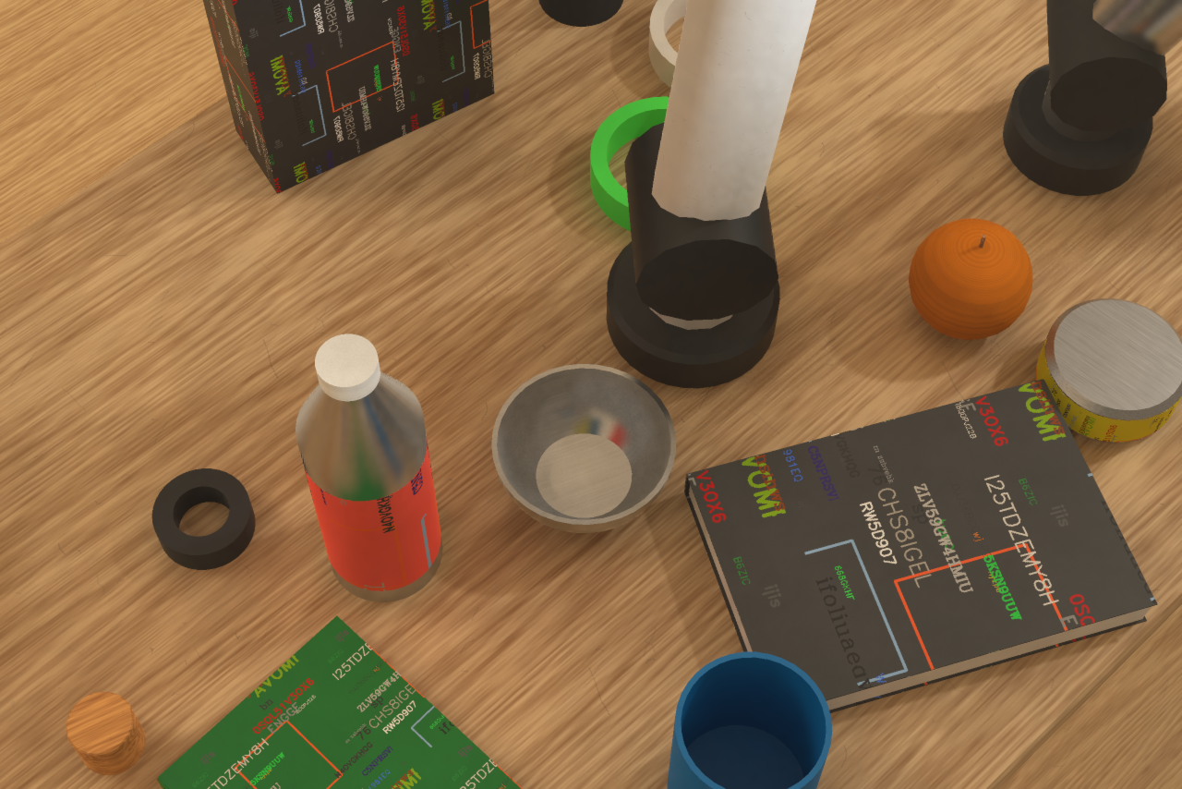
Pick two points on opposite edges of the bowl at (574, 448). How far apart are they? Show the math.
Physical size ≈ 10.4 cm
Endpoints: (492, 448), (675, 448)
Size in the image = 675 - 492 = 183 px
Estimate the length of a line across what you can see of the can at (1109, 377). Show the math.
Physical size ≈ 8.8 cm
Endpoints: (1109, 298), (1109, 442)
Size in the image = 442 - 298 = 144 px
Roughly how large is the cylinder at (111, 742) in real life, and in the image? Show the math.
Physical size ≈ 4.5 cm
Endpoints: (83, 698), (129, 768)
Size in the image = sqrt((129 - 83)^2 + (768 - 698)^2) = 84 px
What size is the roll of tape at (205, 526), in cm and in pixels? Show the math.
Physical size ≈ 5.9 cm
Endpoints: (187, 471), (219, 567)
Size in the image = sqrt((219 - 187)^2 + (567 - 471)^2) = 101 px
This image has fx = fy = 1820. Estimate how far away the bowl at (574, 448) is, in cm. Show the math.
Depth = focal length * physical size / size in the image = 1820 * 10.4 / 183 = 103.4 cm
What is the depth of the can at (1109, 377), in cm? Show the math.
Depth = focal length * physical size / size in the image = 1820 * 8.8 / 144 = 111.2 cm
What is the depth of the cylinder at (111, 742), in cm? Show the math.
Depth = focal length * physical size / size in the image = 1820 * 4.5 / 84 = 97.5 cm
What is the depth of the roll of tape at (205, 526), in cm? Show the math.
Depth = focal length * physical size / size in the image = 1820 * 5.9 / 101 = 106.3 cm
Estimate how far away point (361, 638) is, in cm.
100.2
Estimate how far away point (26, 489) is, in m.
1.063
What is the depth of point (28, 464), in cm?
107.2
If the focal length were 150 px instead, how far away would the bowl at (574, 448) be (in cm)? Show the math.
Depth = focal length * physical size / size in the image = 150 * 10.4 / 183 = 8.5 cm
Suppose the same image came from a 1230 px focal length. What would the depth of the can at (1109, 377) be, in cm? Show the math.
Depth = focal length * physical size / size in the image = 1230 * 8.8 / 144 = 75.2 cm
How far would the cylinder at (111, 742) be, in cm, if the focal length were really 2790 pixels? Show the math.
Depth = focal length * physical size / size in the image = 2790 * 4.5 / 84 = 149.5 cm
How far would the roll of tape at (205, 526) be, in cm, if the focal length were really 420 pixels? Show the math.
Depth = focal length * physical size / size in the image = 420 * 5.9 / 101 = 24.5 cm
